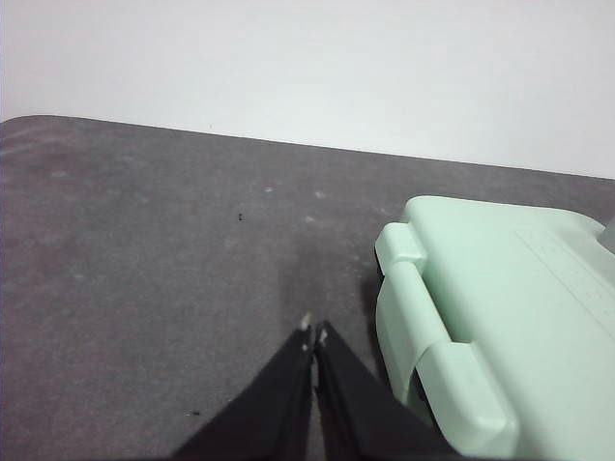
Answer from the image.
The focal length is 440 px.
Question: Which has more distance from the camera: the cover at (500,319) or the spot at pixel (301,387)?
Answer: the cover at (500,319)

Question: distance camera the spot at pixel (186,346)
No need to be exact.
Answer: 12 inches

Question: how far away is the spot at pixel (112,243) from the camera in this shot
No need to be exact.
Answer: 15 inches

